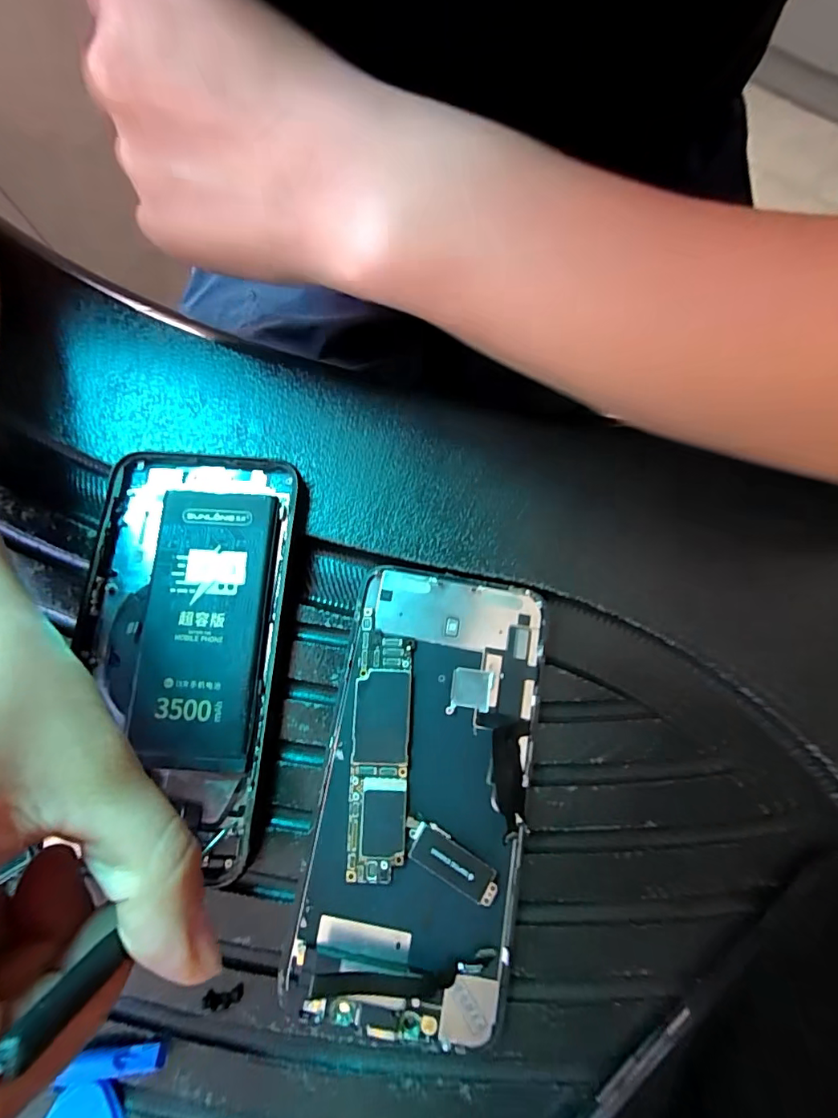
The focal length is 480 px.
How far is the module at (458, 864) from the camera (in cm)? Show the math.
Opposite edges: (410, 832), (498, 891)
Real span ≈ 3.5 cm
Apparent span = sqrt((498 - 410)^2 + (891 - 832)^2) = 106 px
Distance = focal length * real span / apparent span = 480 * 3.5 / 106 = 15.8 cm
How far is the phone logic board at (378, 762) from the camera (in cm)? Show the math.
Opposite edges: (371, 608), (361, 885)
Real span ≈ 9.9 cm
Apparent span = sqrt((371 - 361)^2 + (885 - 608)^2) = 277 px
Distance = focal length * real span / apparent span = 480 * 9.9 / 277 = 17.2 cm
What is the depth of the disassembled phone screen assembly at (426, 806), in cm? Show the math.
Opposite edges: (478, 581), (381, 1040)
Real span ≈ 16.5 cm
Apparent span = sqrt((478 - 381)^2 + (1040 - 581)^2) = 469 px
Distance = focal length * real span / apparent span = 480 * 16.5 / 469 = 16.9 cm
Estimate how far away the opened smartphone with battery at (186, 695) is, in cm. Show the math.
Opposite edges: (268, 462), (207, 885)
Real span ≈ 15.9 cm
Apparent span = sqrt((268 - 207)^2 + (885 - 462)^2) = 427 px
Distance = focal length * real span / apparent span = 480 * 15.9 / 427 = 17.9 cm
